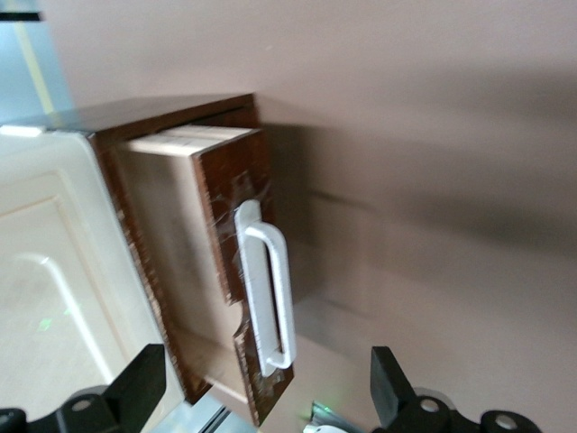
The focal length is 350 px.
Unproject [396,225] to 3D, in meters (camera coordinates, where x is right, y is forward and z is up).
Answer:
(0.122, 0.407, -0.004)

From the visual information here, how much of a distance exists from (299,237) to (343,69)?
0.780 feet

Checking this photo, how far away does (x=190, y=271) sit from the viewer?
1.349 ft

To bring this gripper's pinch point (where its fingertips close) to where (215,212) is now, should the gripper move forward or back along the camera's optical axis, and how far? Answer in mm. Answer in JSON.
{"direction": "forward", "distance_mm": 120}

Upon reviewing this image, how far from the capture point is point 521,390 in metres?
0.41

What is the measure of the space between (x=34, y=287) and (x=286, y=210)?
0.993 feet

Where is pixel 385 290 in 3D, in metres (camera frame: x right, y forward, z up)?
(0.124, 0.459, -0.089)

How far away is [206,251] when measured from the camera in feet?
1.37

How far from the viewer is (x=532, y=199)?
1.031 feet

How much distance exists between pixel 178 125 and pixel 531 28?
0.33m

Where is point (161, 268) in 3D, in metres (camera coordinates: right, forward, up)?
(-0.143, 0.386, -0.051)

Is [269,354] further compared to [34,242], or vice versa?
[269,354]

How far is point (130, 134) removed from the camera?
1.088ft

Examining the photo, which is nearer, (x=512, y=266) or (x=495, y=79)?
(x=495, y=79)

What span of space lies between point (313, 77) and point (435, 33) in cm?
13.0

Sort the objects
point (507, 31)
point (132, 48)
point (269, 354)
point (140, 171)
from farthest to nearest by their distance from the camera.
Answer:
point (132, 48)
point (269, 354)
point (140, 171)
point (507, 31)

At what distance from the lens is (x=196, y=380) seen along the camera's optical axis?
462 millimetres

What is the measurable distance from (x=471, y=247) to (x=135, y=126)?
361 mm

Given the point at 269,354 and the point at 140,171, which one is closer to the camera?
the point at 140,171

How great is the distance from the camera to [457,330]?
0.42 metres

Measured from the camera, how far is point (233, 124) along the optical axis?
1.422ft

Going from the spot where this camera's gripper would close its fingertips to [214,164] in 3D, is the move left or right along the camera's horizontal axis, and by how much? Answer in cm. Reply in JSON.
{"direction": "left", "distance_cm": 4.8}

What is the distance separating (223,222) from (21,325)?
0.626 ft

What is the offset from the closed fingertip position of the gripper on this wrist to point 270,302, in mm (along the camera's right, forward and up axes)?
(-9, 196, -30)

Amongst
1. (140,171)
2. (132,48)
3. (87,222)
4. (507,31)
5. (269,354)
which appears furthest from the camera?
(132,48)

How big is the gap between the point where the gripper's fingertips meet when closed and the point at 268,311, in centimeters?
20.0

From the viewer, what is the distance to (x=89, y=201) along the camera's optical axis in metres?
0.32
